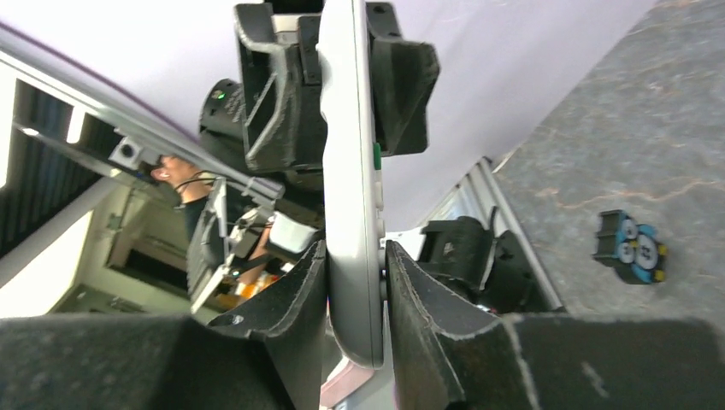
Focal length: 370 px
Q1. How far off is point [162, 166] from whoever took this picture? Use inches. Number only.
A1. 28.3

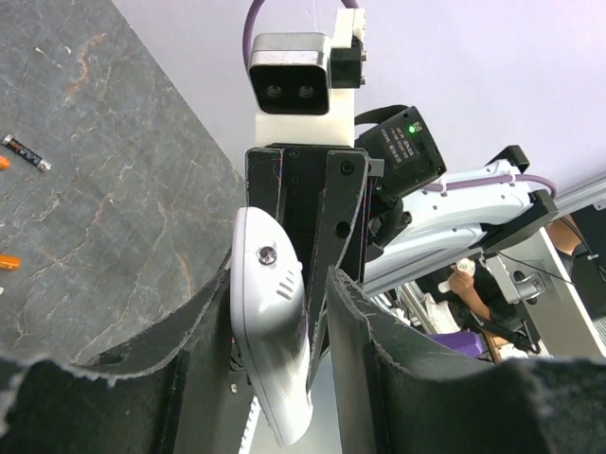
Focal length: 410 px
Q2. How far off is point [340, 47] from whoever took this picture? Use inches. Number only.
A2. 8.4

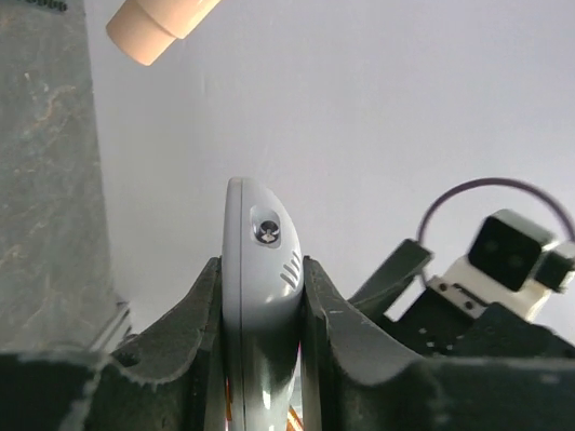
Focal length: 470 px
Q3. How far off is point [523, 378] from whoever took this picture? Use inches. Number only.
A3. 1.3

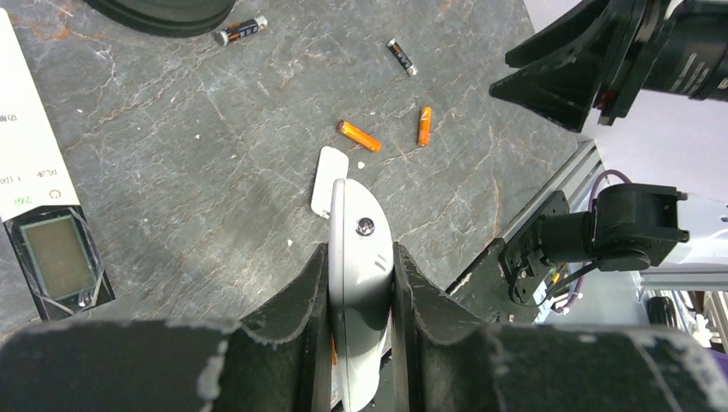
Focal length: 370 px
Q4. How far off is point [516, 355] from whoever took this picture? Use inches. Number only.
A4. 1.3

